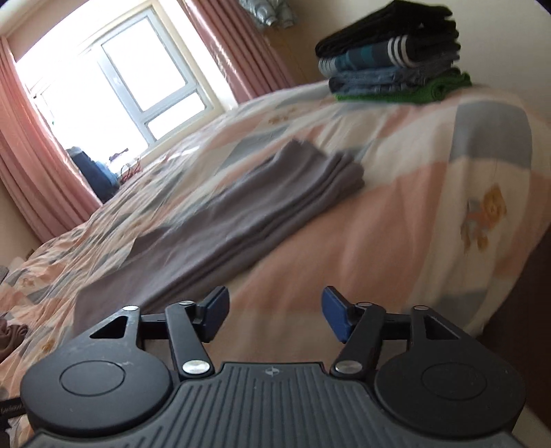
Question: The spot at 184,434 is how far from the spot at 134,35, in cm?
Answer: about 322.3 cm

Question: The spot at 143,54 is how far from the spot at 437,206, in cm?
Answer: about 307.0 cm

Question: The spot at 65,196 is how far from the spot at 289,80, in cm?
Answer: about 207.7 cm

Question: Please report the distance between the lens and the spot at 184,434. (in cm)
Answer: about 3.5 cm

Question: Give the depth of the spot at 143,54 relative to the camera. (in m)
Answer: about 2.002 m

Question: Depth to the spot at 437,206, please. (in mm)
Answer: about 179 mm

